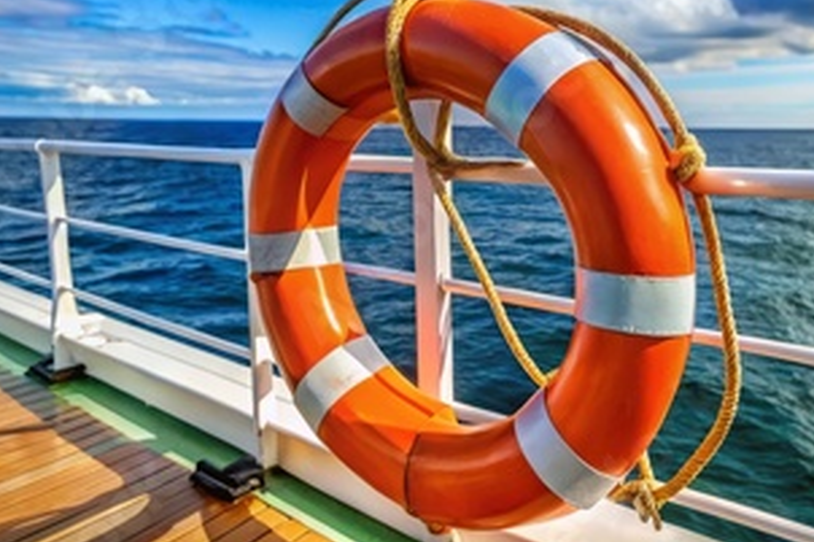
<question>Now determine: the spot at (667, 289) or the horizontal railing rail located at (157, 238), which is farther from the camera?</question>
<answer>The horizontal railing rail located at (157, 238) is more distant.</answer>
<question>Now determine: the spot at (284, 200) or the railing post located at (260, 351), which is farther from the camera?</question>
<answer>The railing post located at (260, 351) is more distant.</answer>
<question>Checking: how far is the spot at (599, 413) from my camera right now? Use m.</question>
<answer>I'd say 1.261 m.</answer>
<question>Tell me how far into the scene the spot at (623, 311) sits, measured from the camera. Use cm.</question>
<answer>It's about 123.4 cm away.</answer>
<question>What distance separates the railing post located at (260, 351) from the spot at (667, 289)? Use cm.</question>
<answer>approx 113.0 cm</answer>
